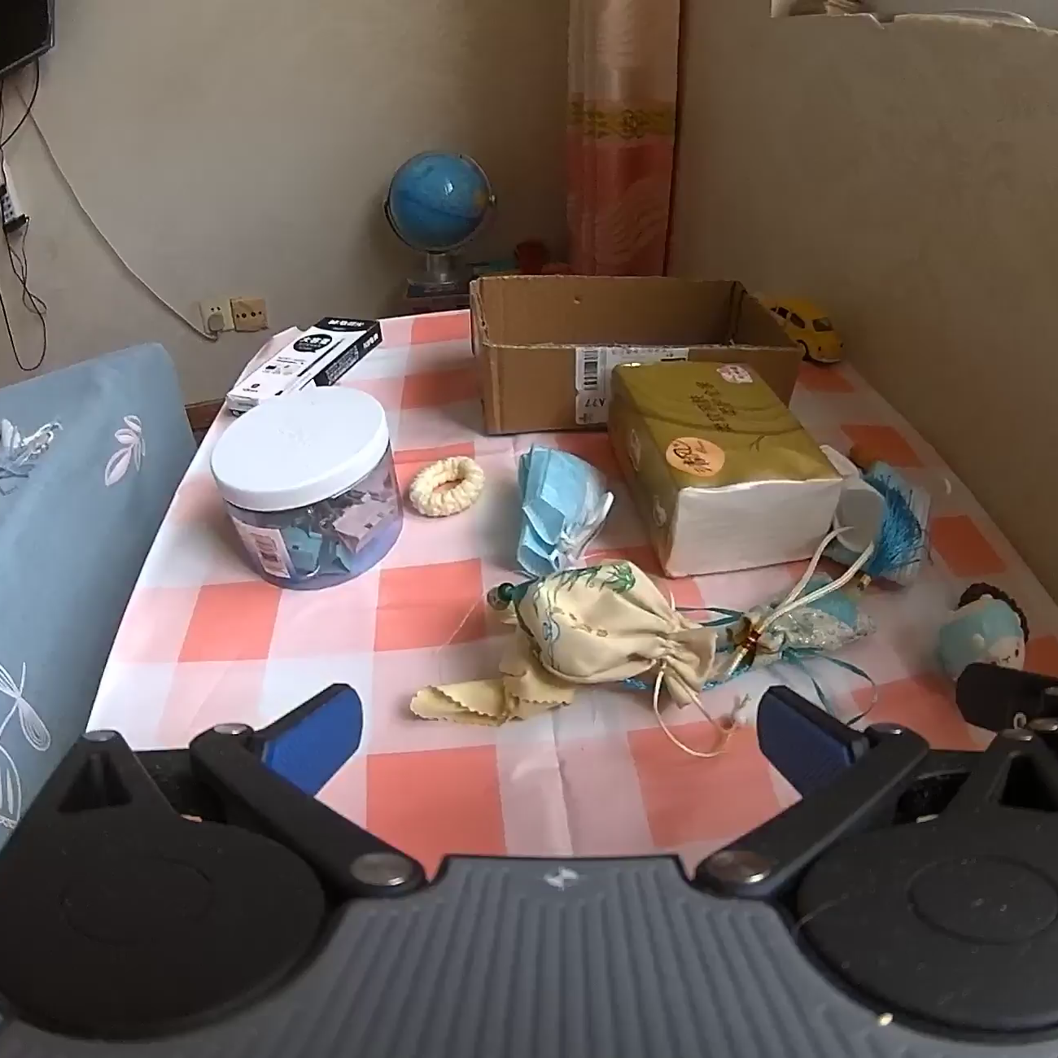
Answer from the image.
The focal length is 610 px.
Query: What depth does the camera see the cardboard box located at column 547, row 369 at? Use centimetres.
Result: 37.6 cm
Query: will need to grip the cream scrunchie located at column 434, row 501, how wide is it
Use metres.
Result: 0.047 m
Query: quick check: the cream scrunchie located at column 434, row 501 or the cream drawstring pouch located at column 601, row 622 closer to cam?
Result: The cream drawstring pouch
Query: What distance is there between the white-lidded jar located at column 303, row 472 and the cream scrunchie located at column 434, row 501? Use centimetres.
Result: 9.0 cm
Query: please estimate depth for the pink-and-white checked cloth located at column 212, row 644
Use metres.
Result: 0.280 m
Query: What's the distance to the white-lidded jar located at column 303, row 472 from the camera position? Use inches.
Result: 10.7 in
